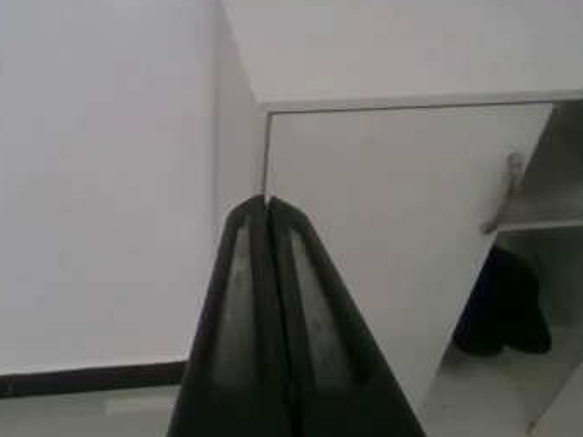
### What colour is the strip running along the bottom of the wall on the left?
The strip along the bottom of the wall is black.

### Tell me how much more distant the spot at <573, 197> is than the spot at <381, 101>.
26.7 cm.

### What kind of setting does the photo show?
Indoors, beside a plain wall

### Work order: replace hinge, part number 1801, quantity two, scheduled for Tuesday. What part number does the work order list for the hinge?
The work order lists part number 1801 for the hinge.

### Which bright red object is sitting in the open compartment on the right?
The object in the open compartment is not bright red; it is dark, close to black.

